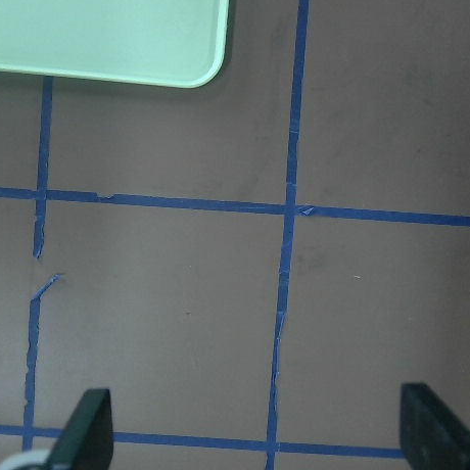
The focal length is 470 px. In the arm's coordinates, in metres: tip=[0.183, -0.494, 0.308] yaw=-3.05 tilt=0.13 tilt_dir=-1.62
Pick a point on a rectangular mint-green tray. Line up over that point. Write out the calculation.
Rectangular mint-green tray: at (137, 31)
Spot straight below the gripper: (227, 293)
Offset right in the image ≈ -0.082 m
Offset up in the image ≈ 0.256 m
Image right, in the arm's axes = (cos(yaw), sin(yaw)) = (cos(-3.05), sin(-3.05)) = (-0.996, -0.091)
Image up, in the arm's axes = (-sin(yaw), cos(yaw)) = (0.091, -0.996)
Move = offset right · image right + offset up · image up = -0.082 · (-0.996, -0.091) + 0.256 · (0.091, -0.996) = (0.105, -0.248) m
Target = tip + move = (0.183, -0.494) + (0.105, -0.248) = (0.288, -0.742) m
Length of the move = √(0.105² + (-0.248)²) = 0.269 m
Lined up before moving (within 0.02 m)? 0.269 ≥ 0.02, so no
